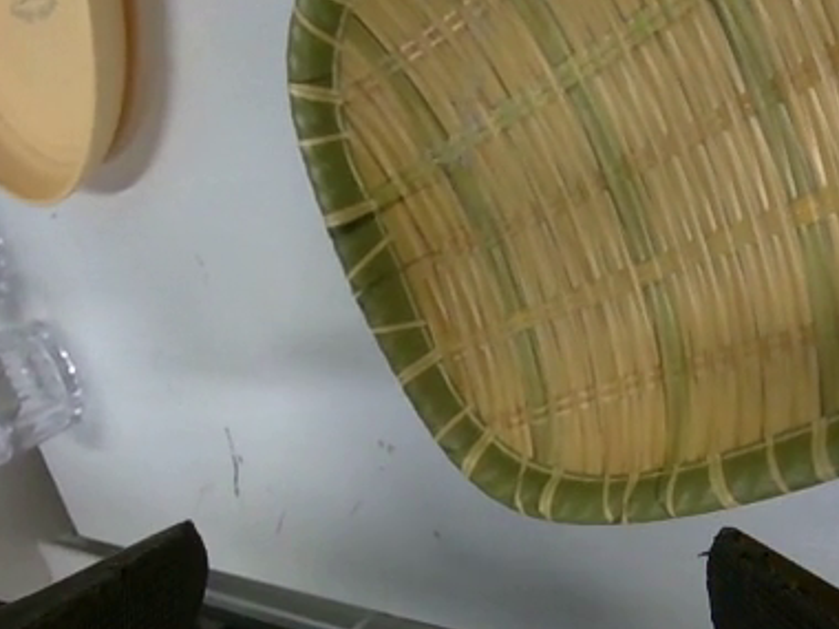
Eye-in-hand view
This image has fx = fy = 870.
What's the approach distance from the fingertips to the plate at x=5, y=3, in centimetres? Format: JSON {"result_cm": 31.5}
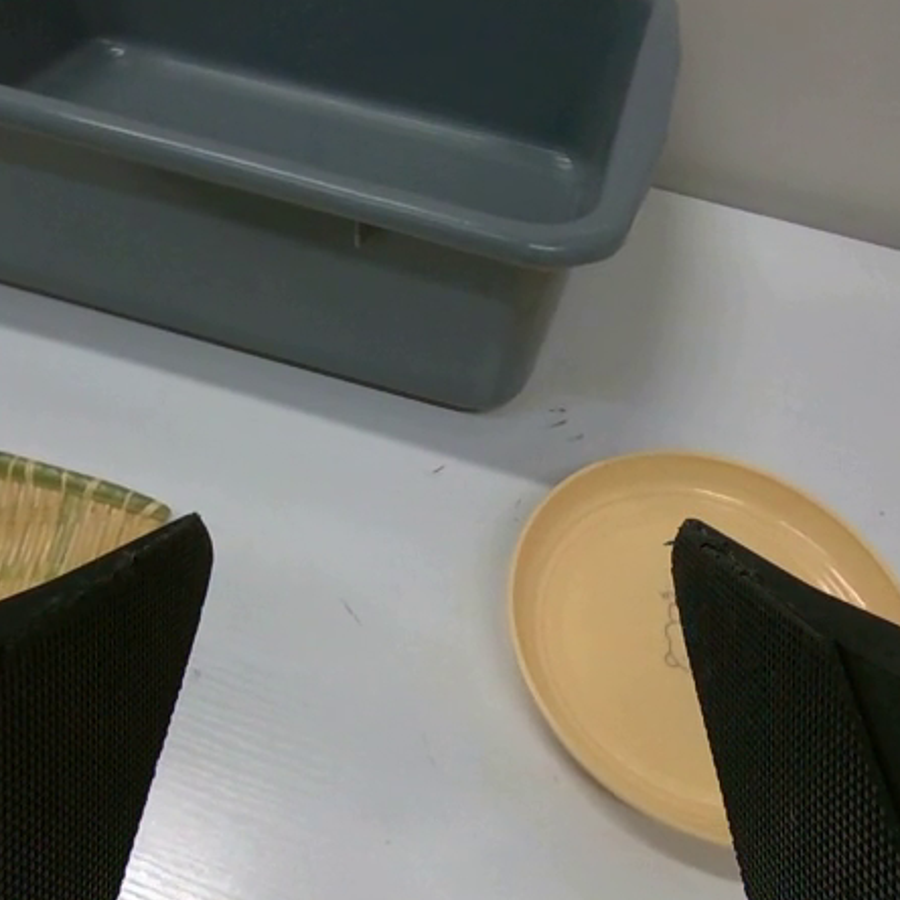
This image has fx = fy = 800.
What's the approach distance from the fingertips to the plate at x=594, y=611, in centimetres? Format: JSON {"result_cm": 10.0}
